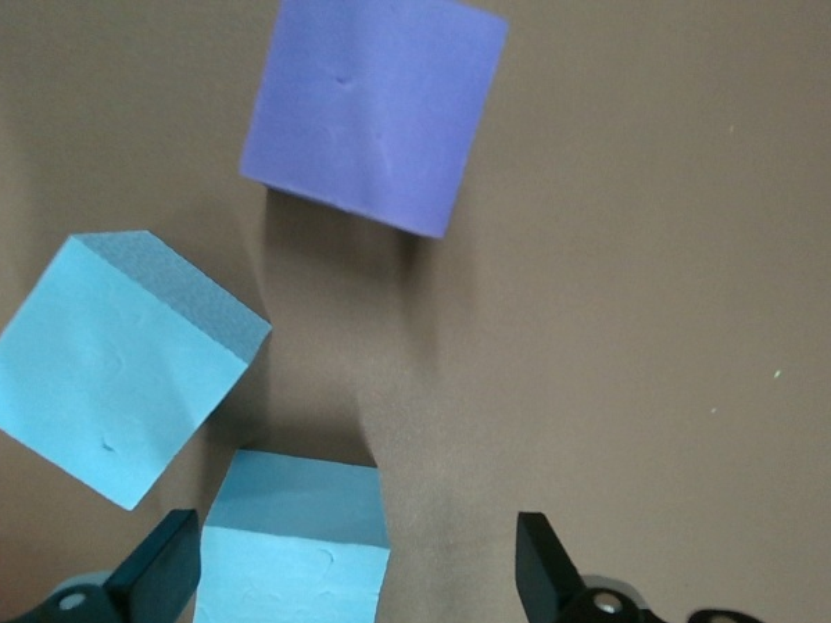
Q1. Would lining up on the light blue block located at <126, 346> mean heading right? (Y/N)
A1. N

Q2. In the gripper's own coordinates, how far up or down is the purple cube from its approach axis? Use cm.
A2. up by 13.0

Q3. How far should the hand move laterally to line up with the purple cube? Use cm.
A3. right by 0.6

Q4. In the gripper's frame, where vertically is the light blue block located at <126, 346> compared with the gripper's line of pointing? Use cm.
A4. up by 6.1

